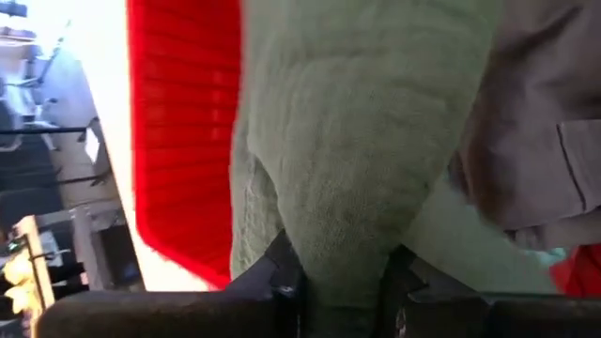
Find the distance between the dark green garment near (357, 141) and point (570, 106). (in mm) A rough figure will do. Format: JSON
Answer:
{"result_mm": 194}
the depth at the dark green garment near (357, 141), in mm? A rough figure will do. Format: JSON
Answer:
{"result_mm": 84}
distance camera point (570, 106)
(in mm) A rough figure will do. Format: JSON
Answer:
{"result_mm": 193}
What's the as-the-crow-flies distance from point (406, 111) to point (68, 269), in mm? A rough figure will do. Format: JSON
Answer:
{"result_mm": 3037}
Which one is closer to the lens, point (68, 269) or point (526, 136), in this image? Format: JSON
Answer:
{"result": "point (526, 136)"}
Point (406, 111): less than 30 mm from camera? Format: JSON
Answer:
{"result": false}
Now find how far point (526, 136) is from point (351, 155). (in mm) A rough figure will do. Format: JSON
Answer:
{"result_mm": 191}
